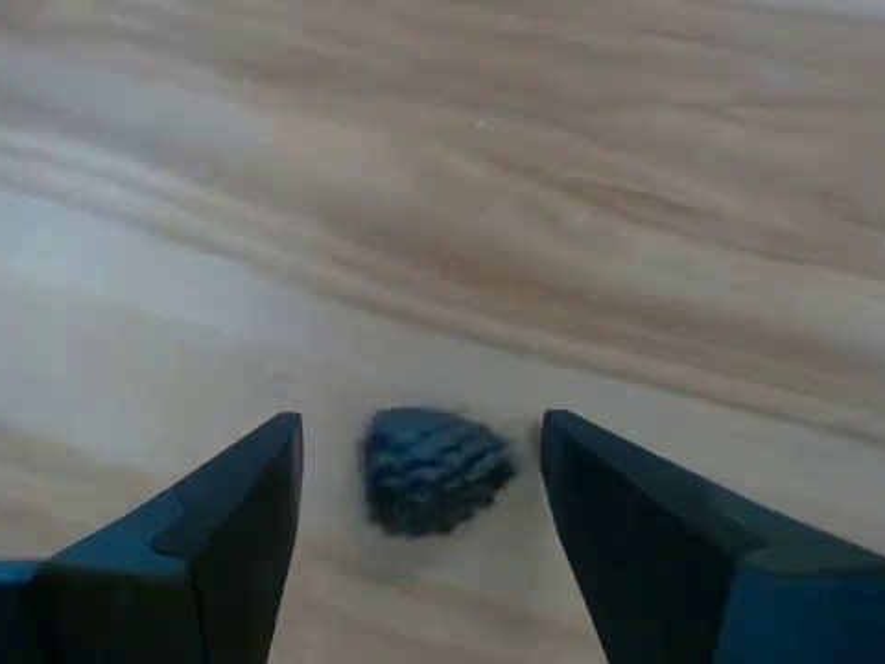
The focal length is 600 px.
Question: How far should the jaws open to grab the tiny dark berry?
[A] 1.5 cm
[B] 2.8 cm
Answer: B

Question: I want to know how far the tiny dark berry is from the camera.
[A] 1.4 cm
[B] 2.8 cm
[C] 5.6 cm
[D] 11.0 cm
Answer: D

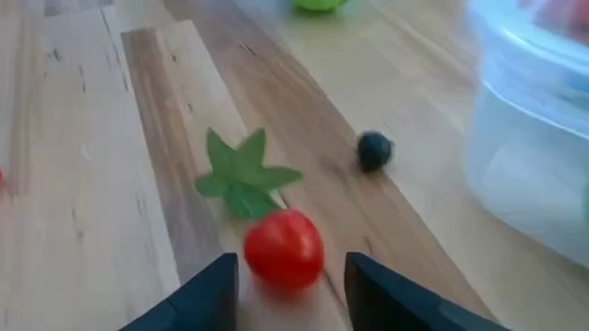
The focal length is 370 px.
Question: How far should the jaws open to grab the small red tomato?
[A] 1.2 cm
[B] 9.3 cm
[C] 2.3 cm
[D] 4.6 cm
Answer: C

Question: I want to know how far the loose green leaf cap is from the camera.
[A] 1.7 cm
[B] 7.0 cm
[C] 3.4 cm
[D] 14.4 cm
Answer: D

